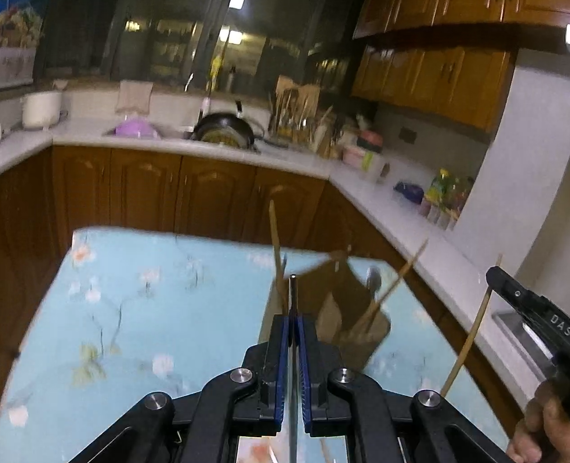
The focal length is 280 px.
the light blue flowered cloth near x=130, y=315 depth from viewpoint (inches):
14.8
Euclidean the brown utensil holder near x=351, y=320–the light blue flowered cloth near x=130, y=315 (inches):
13.2
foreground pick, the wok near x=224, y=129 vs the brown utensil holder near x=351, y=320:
brown utensil holder
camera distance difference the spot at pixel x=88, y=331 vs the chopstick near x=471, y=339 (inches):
5.3
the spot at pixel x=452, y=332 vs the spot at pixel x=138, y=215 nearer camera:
spot at pixel x=452, y=332
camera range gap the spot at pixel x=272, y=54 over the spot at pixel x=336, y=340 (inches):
52.4
